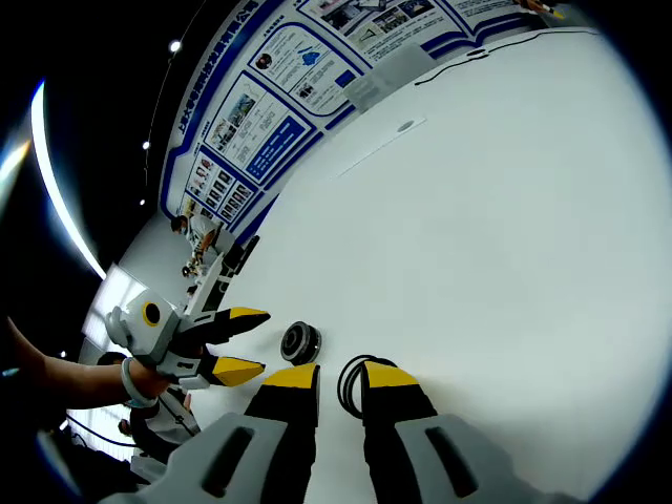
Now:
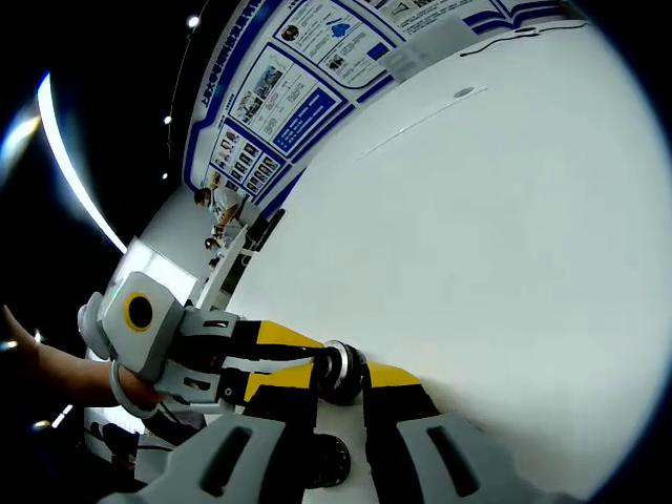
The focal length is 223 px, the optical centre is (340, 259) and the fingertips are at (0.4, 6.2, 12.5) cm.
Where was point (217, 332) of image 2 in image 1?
[203, 321]
